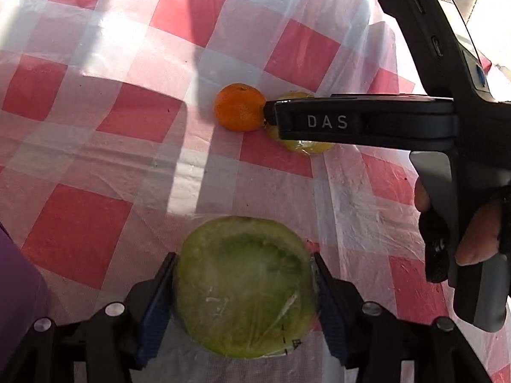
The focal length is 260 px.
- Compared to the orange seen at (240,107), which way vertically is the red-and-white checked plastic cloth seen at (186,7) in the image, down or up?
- up
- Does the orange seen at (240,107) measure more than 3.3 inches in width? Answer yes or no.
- no
